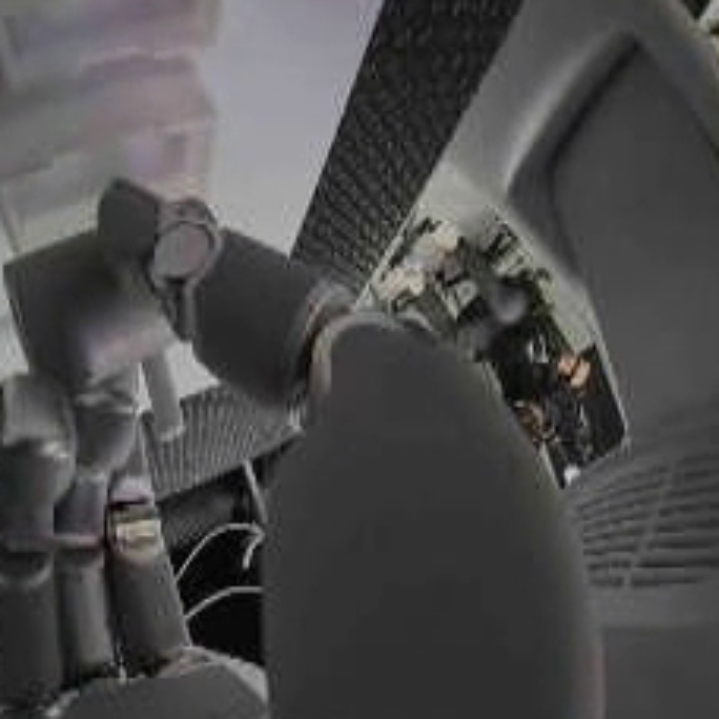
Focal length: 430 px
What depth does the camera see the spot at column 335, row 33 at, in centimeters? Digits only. 13.2
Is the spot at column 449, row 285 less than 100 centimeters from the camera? No.
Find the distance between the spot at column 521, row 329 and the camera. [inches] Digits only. 94.5
